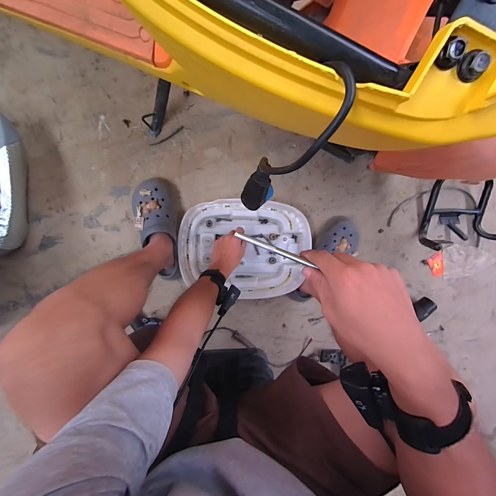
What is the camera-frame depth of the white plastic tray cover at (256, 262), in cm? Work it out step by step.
Opposite edges: (177, 245), (312, 245)
Physical size across the line of sight ≈ 37.8 cm
Size in the image = 312 − 177 = 135 px
Focal length ≈ 240 px
Depth = focal length × physical size ÷ size in the image = 240 × 37.8 ÷ 135 = 67.2 cm
